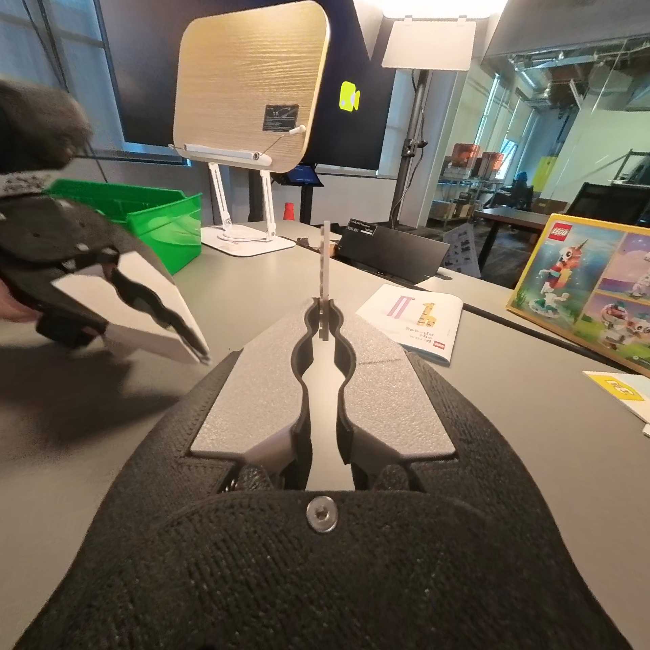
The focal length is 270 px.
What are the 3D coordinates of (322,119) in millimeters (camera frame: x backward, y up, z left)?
(-1659, 1249, 18)

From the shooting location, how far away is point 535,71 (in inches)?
189.31

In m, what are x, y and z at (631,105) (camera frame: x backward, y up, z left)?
(-3.967, 3.193, -4.459)

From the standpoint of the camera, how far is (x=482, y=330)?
359 mm

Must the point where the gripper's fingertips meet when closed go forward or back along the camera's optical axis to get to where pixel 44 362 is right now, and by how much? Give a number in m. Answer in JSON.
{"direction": "forward", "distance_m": 0.080}

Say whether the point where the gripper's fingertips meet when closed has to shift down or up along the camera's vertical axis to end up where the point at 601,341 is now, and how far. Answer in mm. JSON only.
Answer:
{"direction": "down", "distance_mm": 34}

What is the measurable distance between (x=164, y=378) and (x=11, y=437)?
9.0cm

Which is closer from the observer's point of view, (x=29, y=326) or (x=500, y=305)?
(x=29, y=326)

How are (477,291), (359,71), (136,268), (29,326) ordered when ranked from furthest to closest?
(359,71)
(477,291)
(29,326)
(136,268)

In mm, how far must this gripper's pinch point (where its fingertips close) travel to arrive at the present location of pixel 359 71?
2188

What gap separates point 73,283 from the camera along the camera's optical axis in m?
0.182

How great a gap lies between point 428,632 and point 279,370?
0.065 m

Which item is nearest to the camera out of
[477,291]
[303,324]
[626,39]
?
[303,324]

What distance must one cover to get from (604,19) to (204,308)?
17.859ft

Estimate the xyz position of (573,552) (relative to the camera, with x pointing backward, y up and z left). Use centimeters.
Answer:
(-15.0, -12.5, -13.7)

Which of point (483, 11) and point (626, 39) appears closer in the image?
point (483, 11)

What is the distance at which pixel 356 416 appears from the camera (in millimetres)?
73

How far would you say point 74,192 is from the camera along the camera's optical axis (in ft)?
1.504

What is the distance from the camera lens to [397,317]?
1.182 ft

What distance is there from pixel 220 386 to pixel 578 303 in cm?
44.1

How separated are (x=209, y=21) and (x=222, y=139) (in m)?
0.204

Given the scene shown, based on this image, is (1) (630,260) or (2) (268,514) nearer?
(2) (268,514)

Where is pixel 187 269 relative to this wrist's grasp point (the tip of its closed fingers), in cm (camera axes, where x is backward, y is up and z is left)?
(-28.5, 7.6, 22.1)

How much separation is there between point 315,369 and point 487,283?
1.427ft

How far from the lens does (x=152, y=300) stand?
21.8cm

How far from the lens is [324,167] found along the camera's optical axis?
11.615 feet

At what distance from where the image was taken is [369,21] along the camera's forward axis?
1.626 feet
